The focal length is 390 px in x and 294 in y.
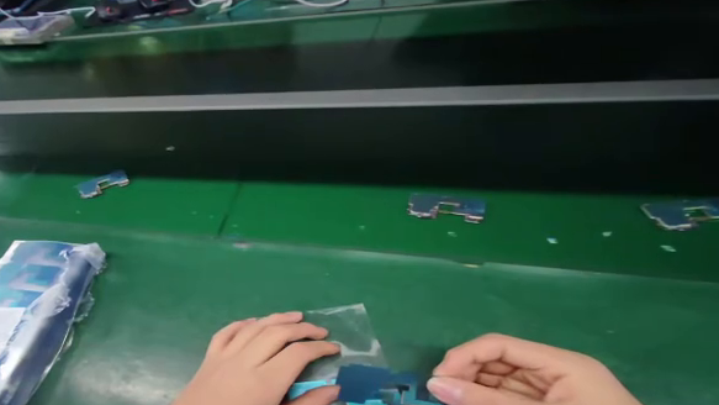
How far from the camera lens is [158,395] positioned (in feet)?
0.817

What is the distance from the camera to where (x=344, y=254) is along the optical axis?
0.382 meters

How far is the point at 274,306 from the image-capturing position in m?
0.326

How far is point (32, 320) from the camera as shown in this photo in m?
0.248

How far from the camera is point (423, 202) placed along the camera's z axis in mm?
455

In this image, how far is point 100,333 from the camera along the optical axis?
0.280 meters

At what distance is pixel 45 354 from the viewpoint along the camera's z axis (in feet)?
0.827

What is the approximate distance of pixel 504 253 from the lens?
16.19 inches

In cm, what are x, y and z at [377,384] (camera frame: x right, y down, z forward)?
(1.2, 14.8, 23.9)

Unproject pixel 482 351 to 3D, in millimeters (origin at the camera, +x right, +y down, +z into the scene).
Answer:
(70, 119, 258)

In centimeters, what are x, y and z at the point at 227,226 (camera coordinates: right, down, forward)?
(-14.0, 3.2, 40.4)

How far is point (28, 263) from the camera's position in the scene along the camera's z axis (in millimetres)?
294
